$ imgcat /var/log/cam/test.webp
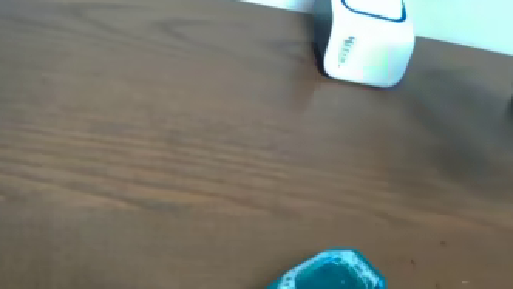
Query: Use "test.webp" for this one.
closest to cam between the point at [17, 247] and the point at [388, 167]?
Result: point at [17, 247]
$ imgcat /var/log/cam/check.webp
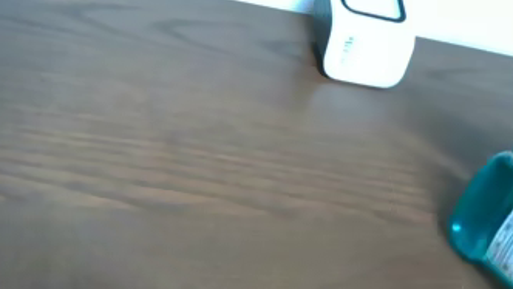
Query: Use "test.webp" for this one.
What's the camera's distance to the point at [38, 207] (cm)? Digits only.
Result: 29.2
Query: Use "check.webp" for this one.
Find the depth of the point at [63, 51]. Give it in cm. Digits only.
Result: 42.8
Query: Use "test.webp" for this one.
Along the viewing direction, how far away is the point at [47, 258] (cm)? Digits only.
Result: 26.6
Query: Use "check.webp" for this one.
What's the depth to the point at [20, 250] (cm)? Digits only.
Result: 26.7
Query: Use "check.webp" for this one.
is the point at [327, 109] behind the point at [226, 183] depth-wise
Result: yes
